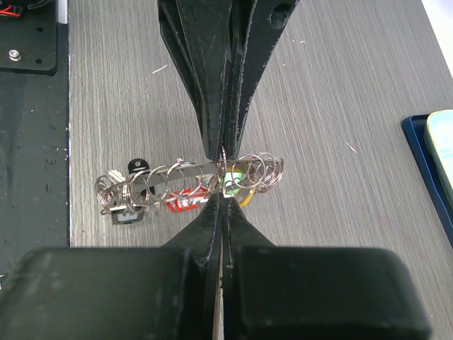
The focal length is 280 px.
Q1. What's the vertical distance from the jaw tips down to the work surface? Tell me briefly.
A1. The tool tip's height over the work surface is 15.8cm.

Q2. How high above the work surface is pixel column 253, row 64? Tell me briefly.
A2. Relative to the work surface, the height of pixel column 253, row 64 is 21.3cm.

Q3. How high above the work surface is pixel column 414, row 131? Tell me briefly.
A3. Relative to the work surface, the height of pixel column 414, row 131 is 1.7cm.

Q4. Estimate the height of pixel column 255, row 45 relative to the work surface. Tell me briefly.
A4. Pixel column 255, row 45 is 22.0cm above the work surface.

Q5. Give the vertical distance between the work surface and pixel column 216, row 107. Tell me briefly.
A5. Relative to the work surface, the height of pixel column 216, row 107 is 19.2cm.

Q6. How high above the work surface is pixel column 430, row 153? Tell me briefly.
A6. Pixel column 430, row 153 is 1.6cm above the work surface.

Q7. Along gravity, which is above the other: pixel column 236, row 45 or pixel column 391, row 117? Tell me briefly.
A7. The one that's higher is pixel column 236, row 45.

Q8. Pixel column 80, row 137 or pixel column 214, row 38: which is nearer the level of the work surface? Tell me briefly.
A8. Of pixel column 80, row 137 and pixel column 214, row 38, pixel column 80, row 137 is lower.

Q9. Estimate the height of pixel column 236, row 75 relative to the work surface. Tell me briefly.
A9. Measured up from the work surface, pixel column 236, row 75 is at 20.7cm.

